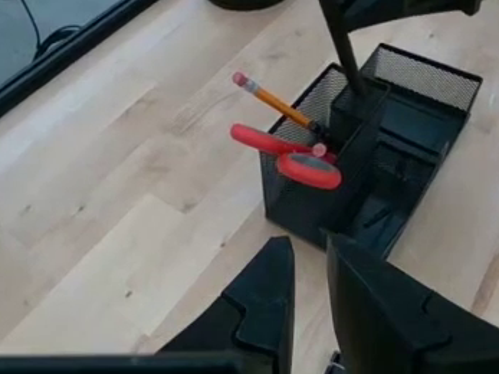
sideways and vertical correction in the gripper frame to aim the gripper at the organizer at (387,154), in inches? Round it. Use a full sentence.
To center the organizer at (387,154) on the tool axis, the gripper moves 4 in to the right and 3 in down.
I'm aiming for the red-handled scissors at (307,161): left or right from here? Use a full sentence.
Relative to the gripper, the red-handled scissors at (307,161) is on the right.
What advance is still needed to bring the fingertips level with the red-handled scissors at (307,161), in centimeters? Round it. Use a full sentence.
In the gripper's forward direction, the gap from the tips to the red-handled scissors at (307,161) measures 15 cm.
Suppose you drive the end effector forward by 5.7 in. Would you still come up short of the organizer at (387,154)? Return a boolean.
true
